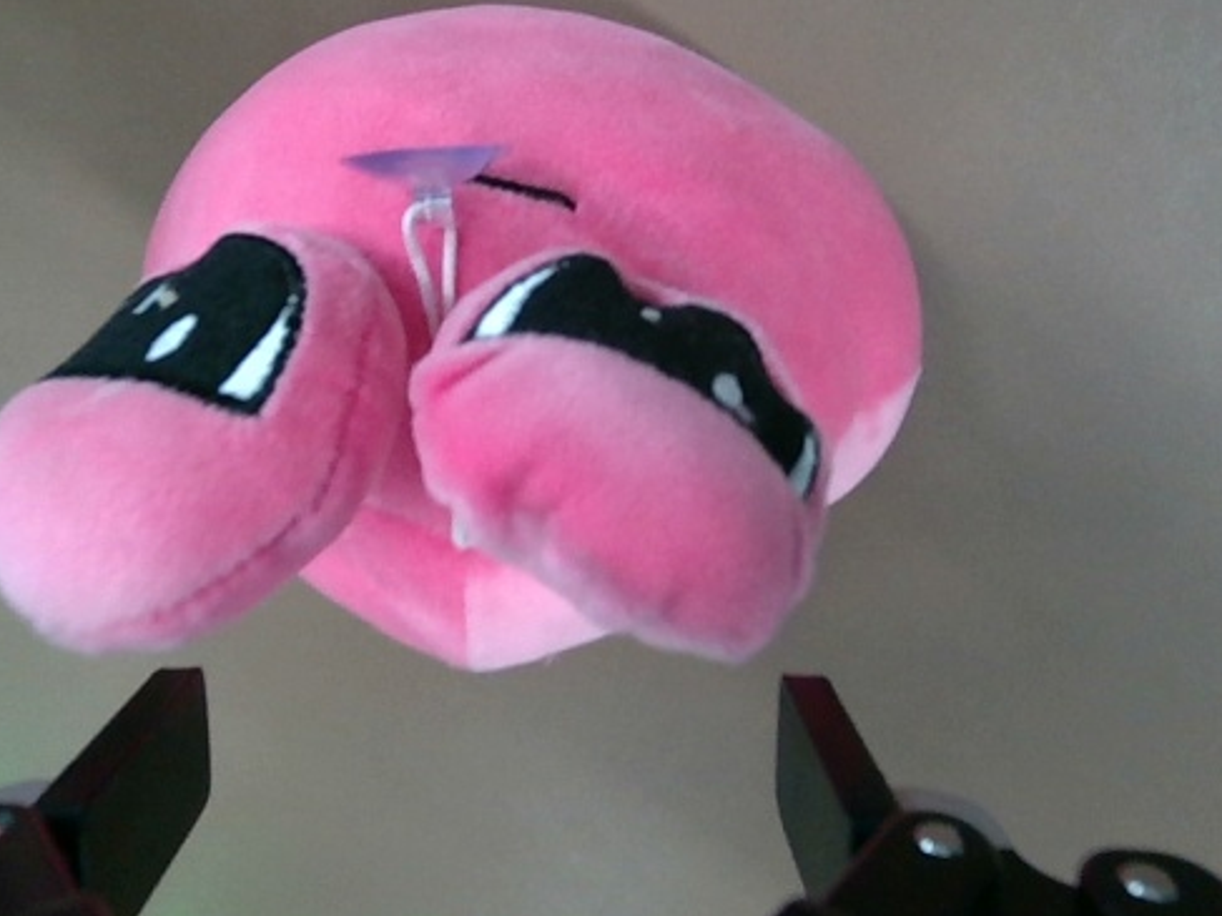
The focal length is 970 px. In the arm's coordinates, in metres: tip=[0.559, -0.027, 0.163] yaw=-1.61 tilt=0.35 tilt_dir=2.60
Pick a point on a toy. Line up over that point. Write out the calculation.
Toy: at (558, 435)
Where the gripper would land: (519, 649)
Gap right in the image ≈ 0.015 m
Gap up in the image ≈ 0.067 m
Image right, in the arm's axes = (cos(yaw), sin(yaw)) = (cos(-1.61), sin(-1.61)) = (-0.039, -0.999)
Image up, in the arm's axes = (-sin(yaw), cos(yaw)) = (0.999, -0.039)
Move = gap right · image right + gap up · image up = 0.015 · (-0.039, -0.999) + 0.067 · (0.999, -0.039) = (0.066, -0.018) m
New position = tip + move = (0.559, -0.027) + (0.066, -0.018) = (0.625, -0.045) m
Distance to move = √(0.066² + (-0.018)²) = 0.068 m
Lined up already (within 0.02 m)? 0.068 ≥ 0.02, so no
